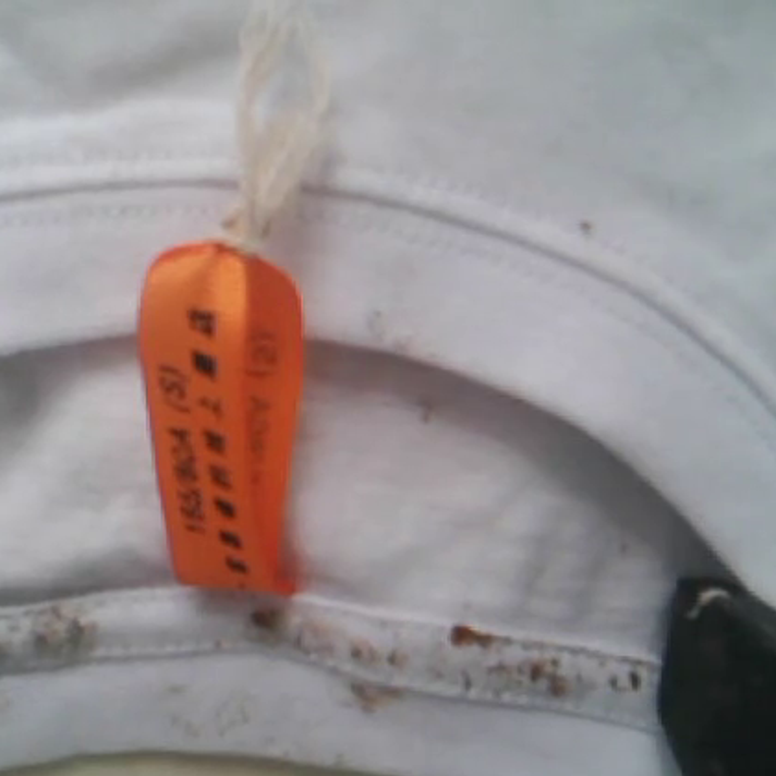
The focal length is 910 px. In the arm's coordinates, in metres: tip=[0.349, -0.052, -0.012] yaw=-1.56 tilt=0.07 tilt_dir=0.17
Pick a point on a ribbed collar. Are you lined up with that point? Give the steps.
Ribbed collar: at (326, 675)
Where the gripper would land: (316, 643)
Gap right in the picture ≈ 0.002 m
Gap up in the picture ≈ -0.006 m
Picture right, in the arm's axes = (cos(yaw), sin(yaw)) = (cos(-1.56), sin(-1.56)) = (0.011, -1.000)
Picture up, in the arm's axes = (-sin(yaw), cos(yaw)) = (1.000, 0.011)
Move = gap right * picture right + gap up * picture up = 0.002 * (0.011, -1.000) + (-0.006) * (1.000, 0.011) = (-0.006, -0.002) m
Goal = tip + move = (0.349, -0.052) + (-0.006, -0.002) = (0.343, -0.054) m
Length of the move = sqrt((-0.006)^2 + (-0.002)^2) = 0.006 m
Lined up (within 0.02 m)? 0.006 < 0.02, so yes
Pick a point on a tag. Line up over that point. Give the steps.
Tag: at (224, 416)
Where the gripper would land: (316, 643)
Gap right in the picture ≈ -0.010 m
Gap up in the picture ≈ 0.036 m
Picture right, in the arm's axes = (cos(yaw), sin(yaw)) = (cos(-1.56), sin(-1.56)) = (0.011, -1.000)
Picture up, in the arm's axes = (-sin(yaw), cos(yaw)) = (1.000, 0.011)
Move = gap right * picture right + gap up * picture up = -0.010 * (0.011, -1.000) + 0.036 * (1.000, 0.011) = (0.036, 0.010) m
Goal = tip + move = (0.349, -0.052) + (0.036, 0.010) = (0.385, -0.042) m
Length of the move = sqrt(0.036^2 + 0.010^2) = 0.037 m
Already lined up (within 0.02 m)? 0.037 >= 0.02, so no
